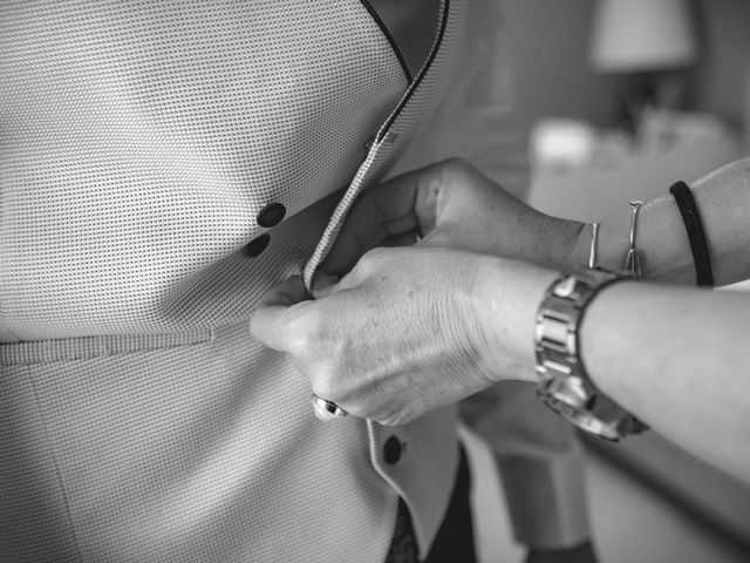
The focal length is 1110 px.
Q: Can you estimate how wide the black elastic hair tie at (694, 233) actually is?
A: 0.3 in
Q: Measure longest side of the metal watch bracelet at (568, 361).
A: 2.5 in
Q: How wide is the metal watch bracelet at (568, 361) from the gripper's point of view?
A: 0.7 in
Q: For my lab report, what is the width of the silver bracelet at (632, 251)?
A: 0.1 in
